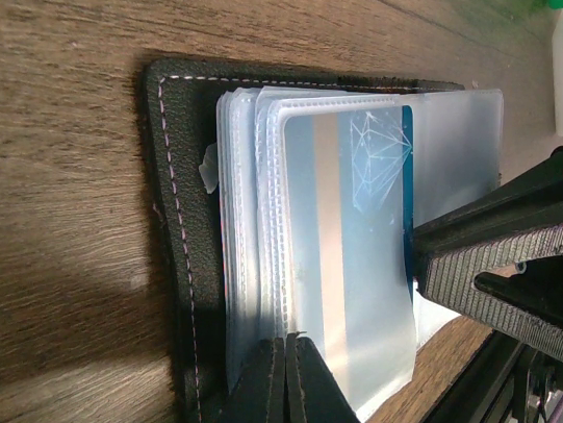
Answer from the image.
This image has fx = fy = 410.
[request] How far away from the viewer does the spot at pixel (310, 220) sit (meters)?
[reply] Around 0.095 m.
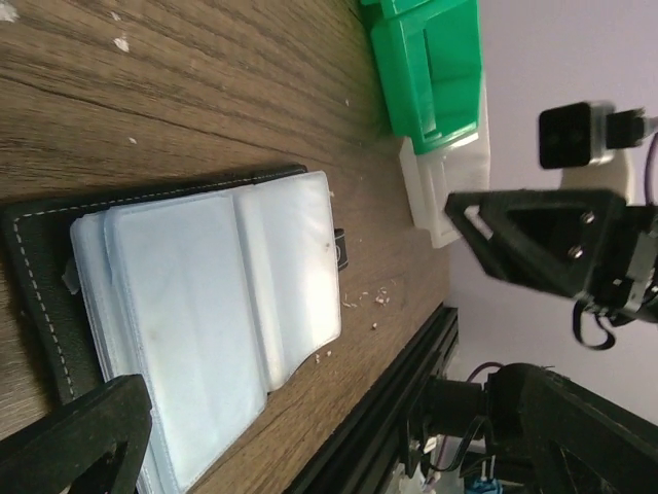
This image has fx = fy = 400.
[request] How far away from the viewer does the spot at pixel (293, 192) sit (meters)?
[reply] Around 0.192 m.
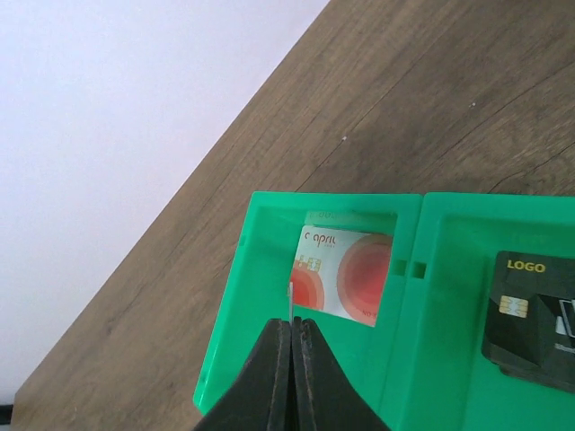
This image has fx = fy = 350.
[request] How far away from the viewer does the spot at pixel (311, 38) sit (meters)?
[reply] Around 0.388 m.
